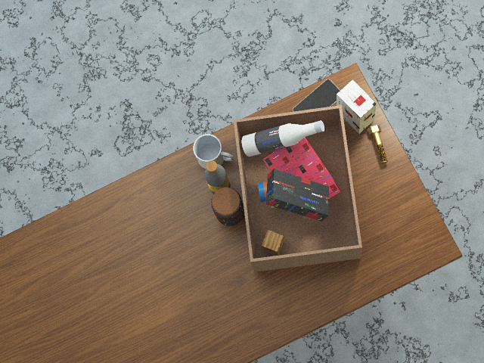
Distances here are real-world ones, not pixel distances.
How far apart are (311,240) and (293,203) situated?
0.746 feet

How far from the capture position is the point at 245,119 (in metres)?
3.101

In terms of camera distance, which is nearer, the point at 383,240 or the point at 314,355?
the point at 383,240

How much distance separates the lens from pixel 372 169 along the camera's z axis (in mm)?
3215

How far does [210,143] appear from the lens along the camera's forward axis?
3.260 meters

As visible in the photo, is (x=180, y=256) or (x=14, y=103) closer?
(x=180, y=256)

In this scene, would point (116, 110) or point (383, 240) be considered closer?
point (383, 240)

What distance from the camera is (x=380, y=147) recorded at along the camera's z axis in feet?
10.516

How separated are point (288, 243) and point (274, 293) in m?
0.147

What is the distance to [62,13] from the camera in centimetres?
413.2

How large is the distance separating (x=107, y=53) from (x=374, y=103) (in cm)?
132.9

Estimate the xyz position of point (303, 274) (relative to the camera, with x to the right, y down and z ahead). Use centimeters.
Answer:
(17.3, 26.0, 315.9)

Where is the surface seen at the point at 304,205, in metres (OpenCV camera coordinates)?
(0.166, 0.064, 3.001)

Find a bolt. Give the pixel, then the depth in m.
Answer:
(378, 142), 3.206 m

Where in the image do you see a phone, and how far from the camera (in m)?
(319,97), 3.269 m

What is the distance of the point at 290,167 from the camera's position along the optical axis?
3115 mm

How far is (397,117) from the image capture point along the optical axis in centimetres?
393.9

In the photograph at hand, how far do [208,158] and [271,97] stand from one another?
799mm

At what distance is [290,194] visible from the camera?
9.830ft
